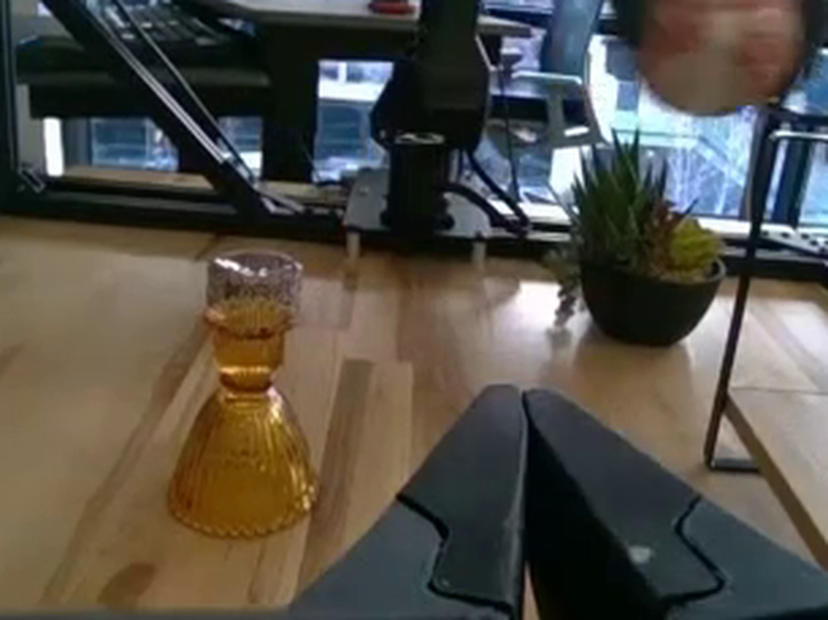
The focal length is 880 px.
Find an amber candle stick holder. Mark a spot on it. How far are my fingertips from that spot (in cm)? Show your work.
Where the fingertips would meet: pixel (531, 421), depth ~ 10.9 cm
Amber candle stick holder: pixel (244, 488), depth ~ 38.4 cm
Ahead = object depth - fingertip depth = 38.4 - 10.9 = 27.5 cm
Right of the fingertips ~ -9.9 cm
Down from the fingertips ~ 7.7 cm
Distance = sqrt(ahead**2 + right**2 + down**2) = sqrt(27.5**2 + (-9.9)**2 + 7.7**2) = 30.2 cm
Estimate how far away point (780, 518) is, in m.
0.437
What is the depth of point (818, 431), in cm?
42.8
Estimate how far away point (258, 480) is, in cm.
38.6
